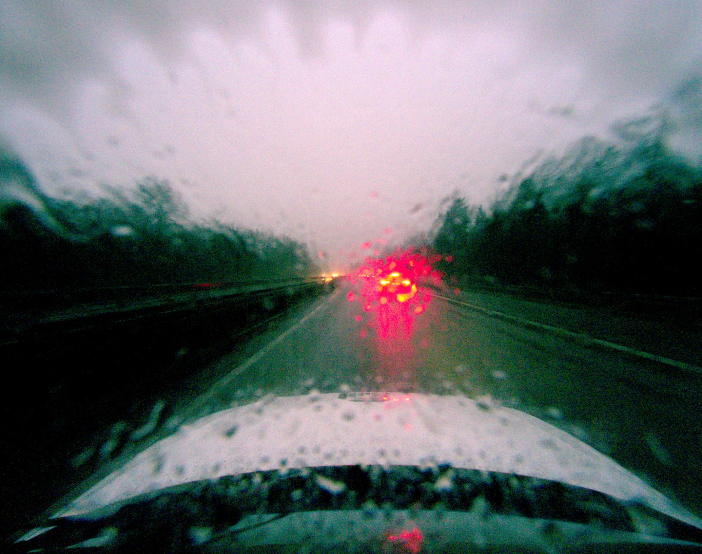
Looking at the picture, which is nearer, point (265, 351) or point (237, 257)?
point (265, 351)

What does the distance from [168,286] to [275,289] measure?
8.98m

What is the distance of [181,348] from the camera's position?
5.96 metres

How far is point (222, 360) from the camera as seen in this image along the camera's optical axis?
6560 mm

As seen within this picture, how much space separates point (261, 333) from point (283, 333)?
98 cm

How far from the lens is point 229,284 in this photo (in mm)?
9764

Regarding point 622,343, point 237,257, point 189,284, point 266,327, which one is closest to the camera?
point 622,343

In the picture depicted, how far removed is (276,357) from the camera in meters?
6.22

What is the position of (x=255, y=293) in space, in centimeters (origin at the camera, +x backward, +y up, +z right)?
(-1305, -66, -391)

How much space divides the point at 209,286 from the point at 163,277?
146 ft

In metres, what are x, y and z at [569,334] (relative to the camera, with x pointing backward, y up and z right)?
(-7.79, -1.41, 5.42)

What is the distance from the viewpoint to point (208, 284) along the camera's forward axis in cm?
839

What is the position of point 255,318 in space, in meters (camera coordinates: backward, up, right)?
(-9.99, -1.25, -2.99)

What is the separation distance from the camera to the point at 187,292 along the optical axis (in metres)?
7.51

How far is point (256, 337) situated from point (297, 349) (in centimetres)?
200

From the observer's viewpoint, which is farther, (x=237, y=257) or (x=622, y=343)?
(x=237, y=257)

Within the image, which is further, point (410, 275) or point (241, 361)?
point (410, 275)

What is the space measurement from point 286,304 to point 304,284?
906 centimetres

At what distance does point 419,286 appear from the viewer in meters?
17.8

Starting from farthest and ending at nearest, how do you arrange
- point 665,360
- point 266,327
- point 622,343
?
point 266,327, point 622,343, point 665,360

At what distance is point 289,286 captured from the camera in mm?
18397

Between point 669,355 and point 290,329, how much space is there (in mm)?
8219

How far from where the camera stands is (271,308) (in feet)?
42.5
